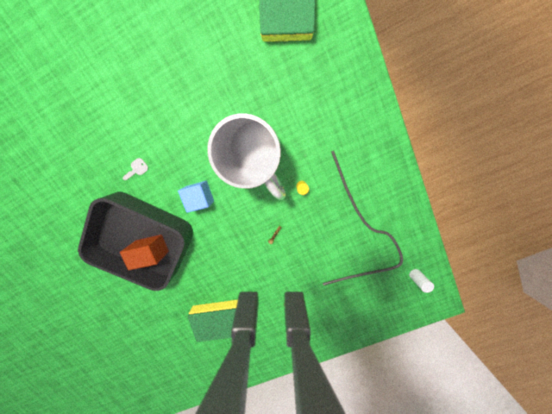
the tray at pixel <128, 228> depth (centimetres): 38.3
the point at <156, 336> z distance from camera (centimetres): 45.4
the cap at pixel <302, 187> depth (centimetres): 33.9
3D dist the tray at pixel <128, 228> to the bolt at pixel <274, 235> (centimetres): 24.1
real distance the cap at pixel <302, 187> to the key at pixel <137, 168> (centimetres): 24.9
